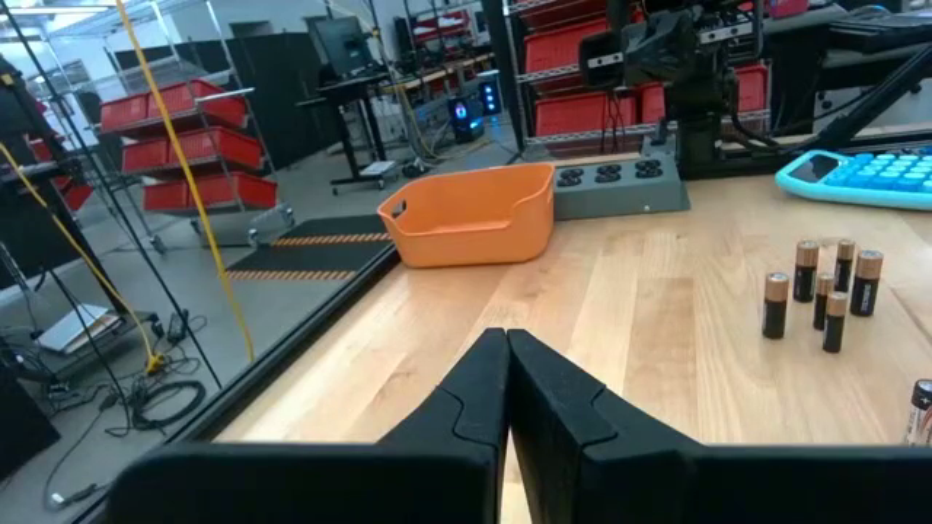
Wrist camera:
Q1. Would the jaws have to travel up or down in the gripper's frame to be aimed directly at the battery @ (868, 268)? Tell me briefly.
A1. You'd move down.

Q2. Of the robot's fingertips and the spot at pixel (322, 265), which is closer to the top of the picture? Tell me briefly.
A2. The spot at pixel (322, 265) is nearer the top of the picture than the robot's fingertips.

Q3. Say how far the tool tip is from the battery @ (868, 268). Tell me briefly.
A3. That's about 34.4 centimeters.

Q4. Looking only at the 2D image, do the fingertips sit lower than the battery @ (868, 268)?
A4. Yes.

